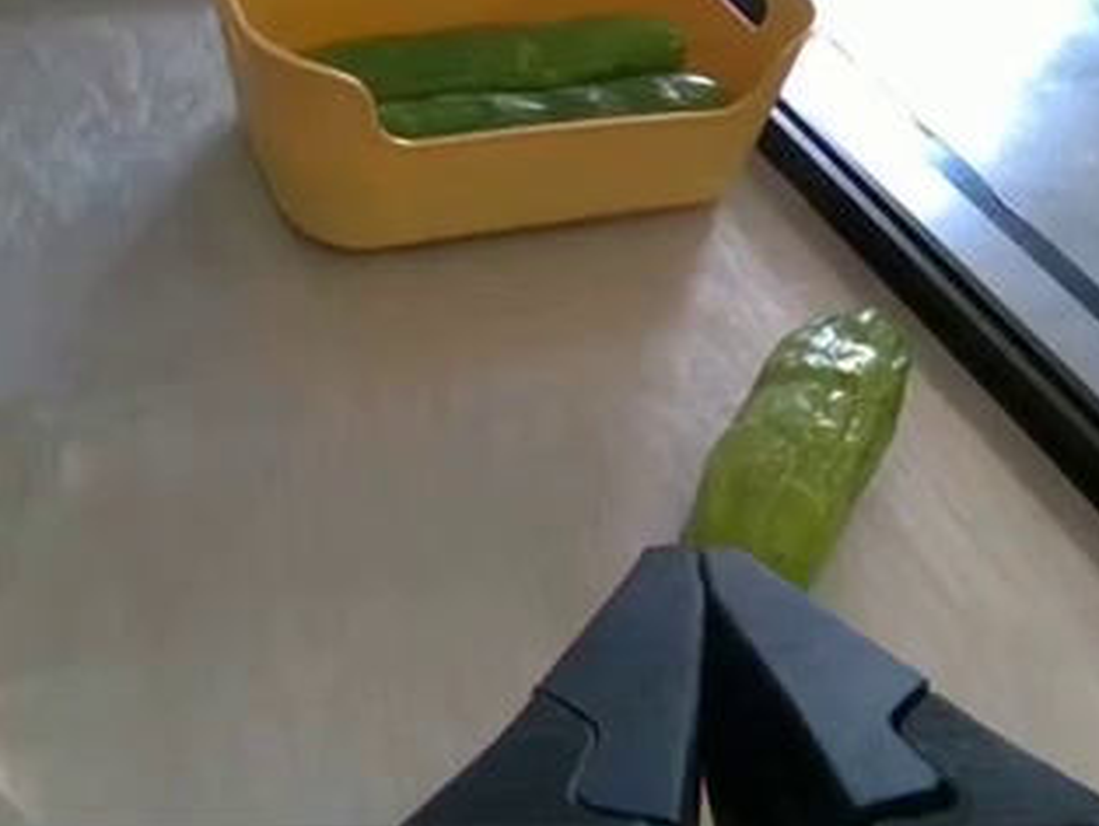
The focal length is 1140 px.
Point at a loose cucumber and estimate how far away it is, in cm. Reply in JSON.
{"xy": [799, 446], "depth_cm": 30.7}
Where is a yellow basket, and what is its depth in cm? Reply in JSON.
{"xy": [498, 29], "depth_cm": 44.9}
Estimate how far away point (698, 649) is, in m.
0.082
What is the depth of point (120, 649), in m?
0.278
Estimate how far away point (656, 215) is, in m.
0.448
